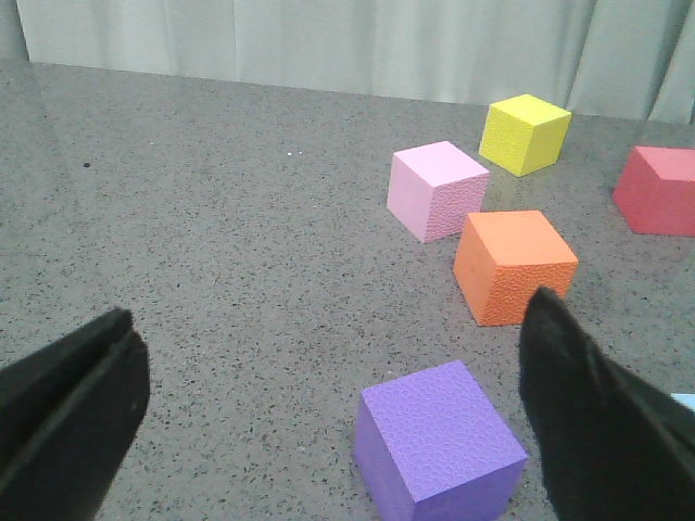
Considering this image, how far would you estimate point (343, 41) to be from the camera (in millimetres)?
691

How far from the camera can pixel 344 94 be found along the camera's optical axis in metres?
0.722

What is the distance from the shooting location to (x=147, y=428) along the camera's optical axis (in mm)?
312

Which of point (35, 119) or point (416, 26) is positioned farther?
point (416, 26)

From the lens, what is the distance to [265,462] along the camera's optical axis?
0.299m

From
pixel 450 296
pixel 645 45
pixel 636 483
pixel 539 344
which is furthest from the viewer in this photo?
pixel 645 45

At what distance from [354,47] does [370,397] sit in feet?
1.763

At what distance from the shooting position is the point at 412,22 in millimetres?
671

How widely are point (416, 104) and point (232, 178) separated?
295 mm

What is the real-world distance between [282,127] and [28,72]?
1.219ft

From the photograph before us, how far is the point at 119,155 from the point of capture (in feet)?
1.835

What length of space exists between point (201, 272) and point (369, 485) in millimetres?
214

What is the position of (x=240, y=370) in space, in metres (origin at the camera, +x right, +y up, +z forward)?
(-0.070, -0.088, 0.348)

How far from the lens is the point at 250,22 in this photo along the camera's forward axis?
68.8 cm

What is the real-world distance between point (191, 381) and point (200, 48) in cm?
51.9

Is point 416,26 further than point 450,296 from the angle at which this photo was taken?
Yes

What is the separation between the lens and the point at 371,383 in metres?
0.345

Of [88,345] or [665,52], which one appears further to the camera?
[665,52]

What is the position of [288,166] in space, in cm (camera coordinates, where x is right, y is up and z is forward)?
(-6.3, 7.4, 56.1)

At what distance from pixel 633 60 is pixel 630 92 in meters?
0.044

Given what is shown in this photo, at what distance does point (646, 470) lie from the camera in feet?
0.225

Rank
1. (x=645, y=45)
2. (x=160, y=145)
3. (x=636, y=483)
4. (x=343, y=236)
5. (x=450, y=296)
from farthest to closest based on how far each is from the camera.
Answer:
(x=645, y=45), (x=160, y=145), (x=343, y=236), (x=450, y=296), (x=636, y=483)

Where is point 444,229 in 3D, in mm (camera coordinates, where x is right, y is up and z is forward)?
(85, 6, 470)
